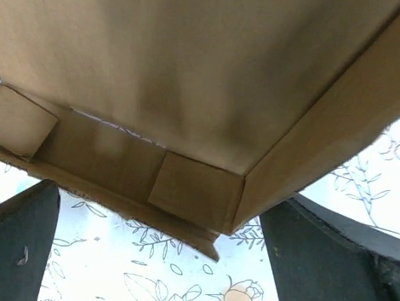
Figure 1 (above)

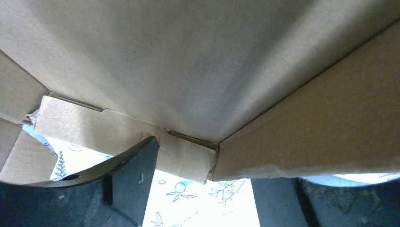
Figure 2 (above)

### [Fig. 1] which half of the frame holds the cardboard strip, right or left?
left

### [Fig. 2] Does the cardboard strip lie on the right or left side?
right

